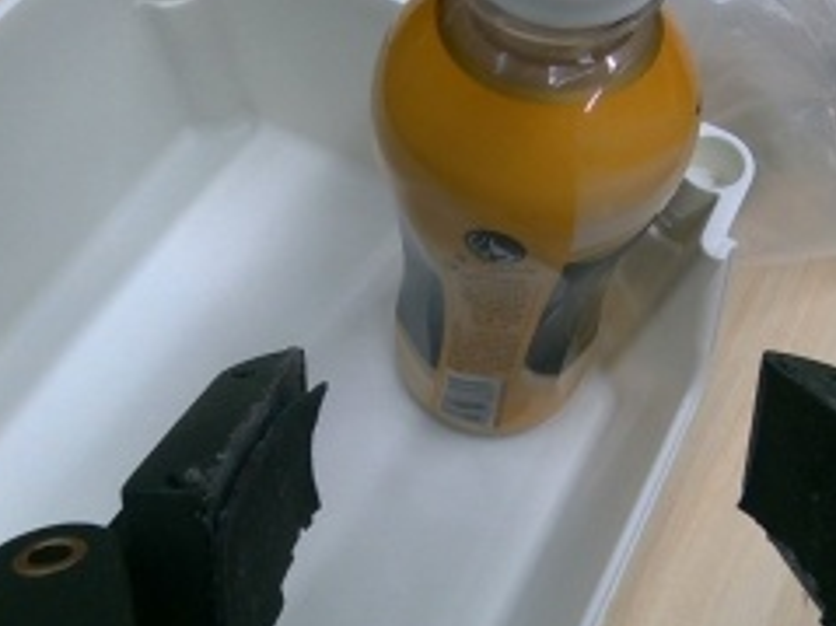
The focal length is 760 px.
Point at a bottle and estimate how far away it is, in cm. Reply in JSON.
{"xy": [533, 89], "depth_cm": 11.3}
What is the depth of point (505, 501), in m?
0.23
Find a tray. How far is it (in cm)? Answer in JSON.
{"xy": [92, 225], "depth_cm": 25.7}
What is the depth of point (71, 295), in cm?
25.1
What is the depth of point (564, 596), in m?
0.21
